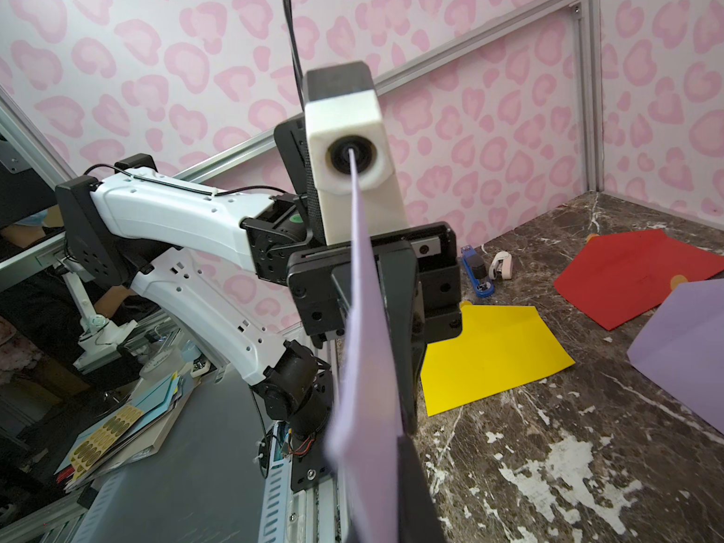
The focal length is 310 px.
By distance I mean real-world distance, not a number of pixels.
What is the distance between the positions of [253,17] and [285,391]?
1.931 feet

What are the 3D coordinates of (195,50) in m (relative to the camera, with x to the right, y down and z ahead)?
(-0.287, -0.360, 0.585)

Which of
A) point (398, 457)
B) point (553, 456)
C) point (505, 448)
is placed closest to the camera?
point (398, 457)

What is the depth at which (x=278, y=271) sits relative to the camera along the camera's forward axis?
0.971 ft

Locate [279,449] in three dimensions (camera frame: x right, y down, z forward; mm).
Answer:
(-132, 272, 527)

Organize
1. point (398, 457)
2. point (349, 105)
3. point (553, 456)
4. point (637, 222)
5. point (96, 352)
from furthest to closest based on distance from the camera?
1. point (96, 352)
2. point (637, 222)
3. point (553, 456)
4. point (349, 105)
5. point (398, 457)

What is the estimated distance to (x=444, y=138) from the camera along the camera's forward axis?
687mm

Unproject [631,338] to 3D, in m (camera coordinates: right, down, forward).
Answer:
(0.378, 0.087, 0.404)

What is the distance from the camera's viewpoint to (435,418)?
1.473ft

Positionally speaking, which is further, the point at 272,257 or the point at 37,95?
the point at 37,95

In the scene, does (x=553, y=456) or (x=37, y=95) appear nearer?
(x=553, y=456)

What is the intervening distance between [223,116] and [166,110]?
96mm

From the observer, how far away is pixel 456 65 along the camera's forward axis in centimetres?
62.8

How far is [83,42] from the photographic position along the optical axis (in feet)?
1.855

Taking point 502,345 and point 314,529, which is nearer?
point 314,529

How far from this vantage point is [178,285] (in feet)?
1.358

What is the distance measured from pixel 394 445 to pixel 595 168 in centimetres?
89.4

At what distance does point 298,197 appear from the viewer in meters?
0.262

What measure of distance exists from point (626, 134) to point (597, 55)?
0.163 meters

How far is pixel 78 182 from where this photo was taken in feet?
1.104

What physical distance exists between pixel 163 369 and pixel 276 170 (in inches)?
21.70

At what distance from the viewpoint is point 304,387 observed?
47.7cm

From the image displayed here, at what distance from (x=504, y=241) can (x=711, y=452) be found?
49.8cm
